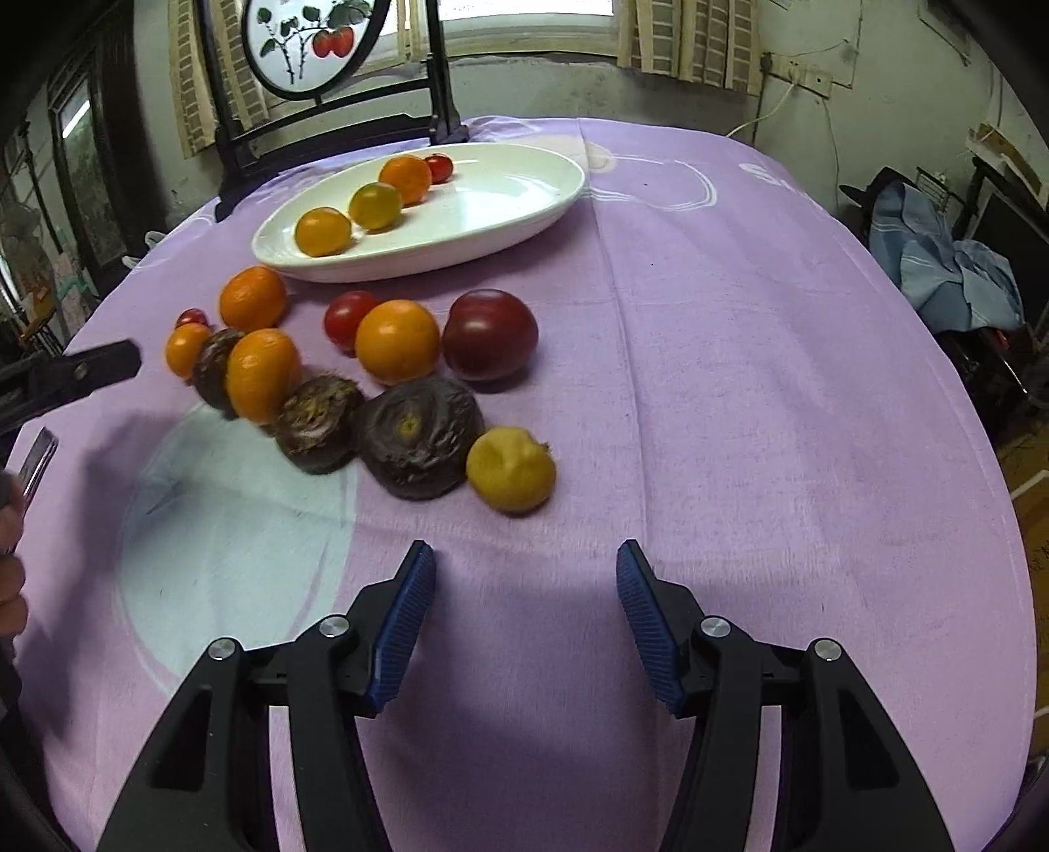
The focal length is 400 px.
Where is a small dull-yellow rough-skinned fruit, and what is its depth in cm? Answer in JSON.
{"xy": [511, 468], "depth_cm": 12.1}
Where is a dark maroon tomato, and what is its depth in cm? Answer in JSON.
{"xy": [490, 338], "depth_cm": 14.9}
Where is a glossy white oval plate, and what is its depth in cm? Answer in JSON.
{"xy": [504, 193], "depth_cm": 28.1}
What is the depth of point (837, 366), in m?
0.17
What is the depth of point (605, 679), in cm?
10.3
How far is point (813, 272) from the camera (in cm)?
21.8
